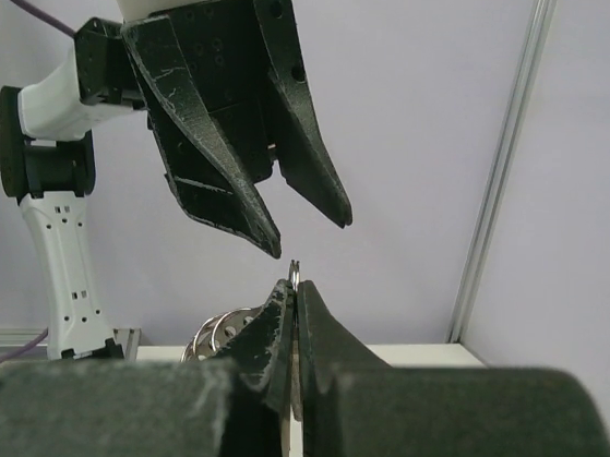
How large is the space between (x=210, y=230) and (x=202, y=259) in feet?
0.20

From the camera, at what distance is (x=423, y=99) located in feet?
2.78

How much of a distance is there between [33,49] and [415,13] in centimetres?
65.3

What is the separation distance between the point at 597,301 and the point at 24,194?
0.85 meters

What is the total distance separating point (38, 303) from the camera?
762 millimetres

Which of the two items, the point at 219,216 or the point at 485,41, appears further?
the point at 485,41

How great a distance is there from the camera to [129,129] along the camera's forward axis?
2.370ft

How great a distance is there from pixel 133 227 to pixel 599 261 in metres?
0.81

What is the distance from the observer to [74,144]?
0.51m

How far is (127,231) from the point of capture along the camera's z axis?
0.77 m

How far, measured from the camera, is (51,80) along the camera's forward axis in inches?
16.43

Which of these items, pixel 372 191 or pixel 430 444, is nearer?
pixel 430 444

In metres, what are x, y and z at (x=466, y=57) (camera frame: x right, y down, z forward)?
(0.319, -0.339, 0.846)

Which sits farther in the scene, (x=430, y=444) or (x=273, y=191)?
(x=273, y=191)

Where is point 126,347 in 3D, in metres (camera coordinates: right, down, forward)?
(-0.327, 0.217, 0.763)

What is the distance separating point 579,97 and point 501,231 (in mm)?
297

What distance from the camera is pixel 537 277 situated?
0.82 meters

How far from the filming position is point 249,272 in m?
0.85

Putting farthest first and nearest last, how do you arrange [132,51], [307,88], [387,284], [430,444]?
1. [387,284]
2. [307,88]
3. [132,51]
4. [430,444]

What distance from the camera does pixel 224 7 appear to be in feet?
0.69

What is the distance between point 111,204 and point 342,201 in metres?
0.66

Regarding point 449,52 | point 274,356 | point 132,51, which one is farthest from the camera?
point 449,52

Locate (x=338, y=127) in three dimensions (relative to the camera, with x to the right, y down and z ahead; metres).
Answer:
(0.065, -0.194, 0.818)
